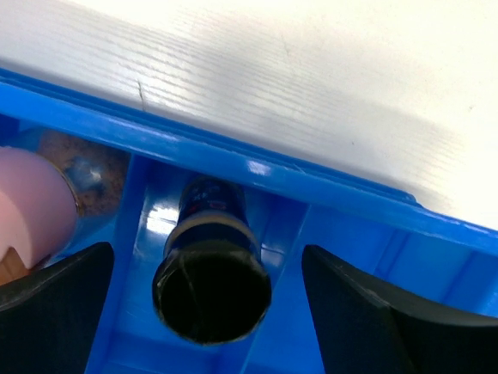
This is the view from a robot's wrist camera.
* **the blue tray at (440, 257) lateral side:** Right.
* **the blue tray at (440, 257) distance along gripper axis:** 1.1 cm.
